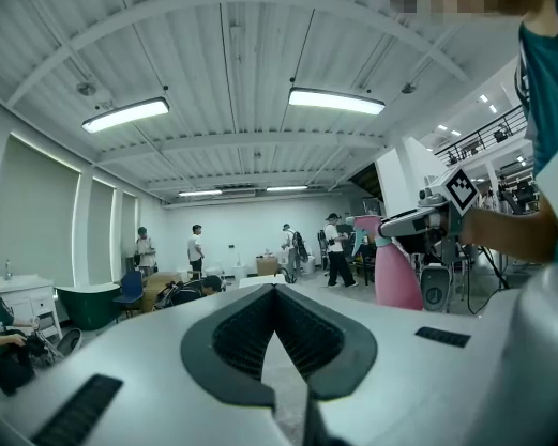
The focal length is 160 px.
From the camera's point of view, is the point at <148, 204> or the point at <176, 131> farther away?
Looking at the point at <176, 131> and the point at <148, 204>, the one further back is the point at <148, 204>.
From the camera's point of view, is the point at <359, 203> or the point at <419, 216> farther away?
Looking at the point at <419, 216> and the point at <359, 203>, the one further back is the point at <359, 203>.
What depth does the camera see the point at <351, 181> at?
The camera sees the point at <351, 181> at a depth of 4.92 metres.
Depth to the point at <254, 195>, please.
The point at <254, 195> sits 4.97 metres from the camera.
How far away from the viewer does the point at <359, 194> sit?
The camera depth at the point at <359, 194> is 5.46 metres.
